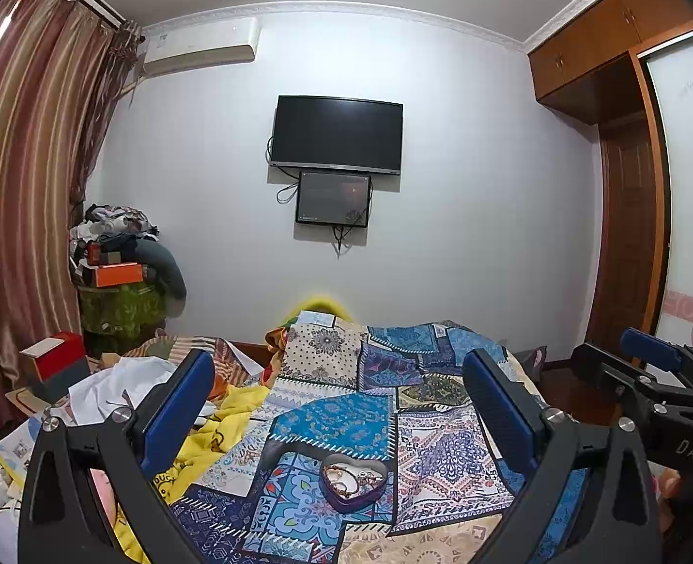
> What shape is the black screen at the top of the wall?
It is a wide rectangle.
> Now determine: the patchwork bedspread at pixel x=435, y=449 or the TV at pixel x=338, y=134, which is farther from the camera?
The TV
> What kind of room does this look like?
A cluttered bedroom
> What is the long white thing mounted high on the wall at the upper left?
An air conditioner
